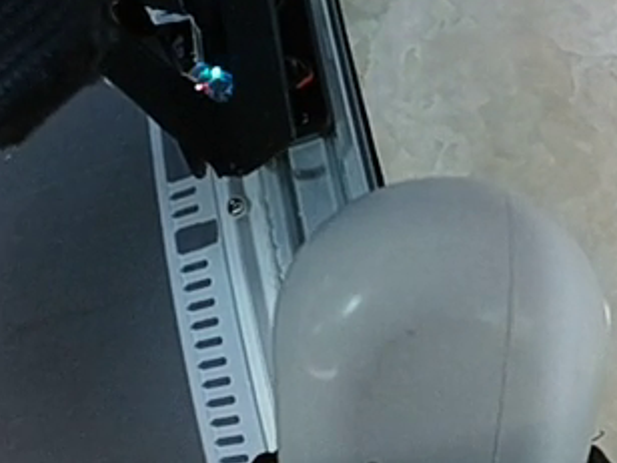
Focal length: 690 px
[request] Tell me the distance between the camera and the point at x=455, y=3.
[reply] 353 millimeters
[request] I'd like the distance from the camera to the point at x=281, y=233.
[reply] 373 millimeters
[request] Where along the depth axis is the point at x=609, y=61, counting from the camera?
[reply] 316 millimeters
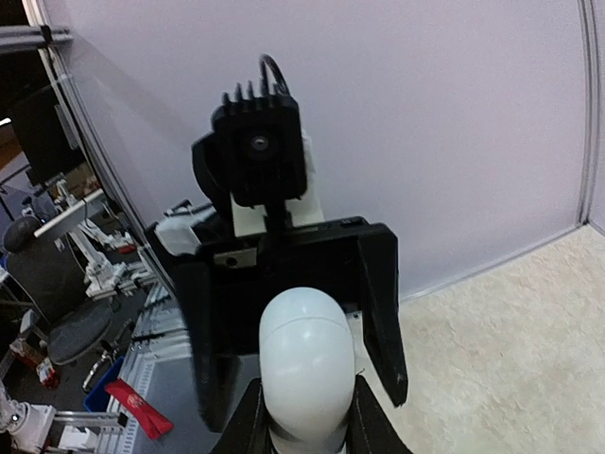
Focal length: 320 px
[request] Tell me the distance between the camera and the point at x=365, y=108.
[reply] 501 millimeters
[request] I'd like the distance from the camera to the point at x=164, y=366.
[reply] 694 millimeters
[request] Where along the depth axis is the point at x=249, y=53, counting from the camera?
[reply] 445 millimeters
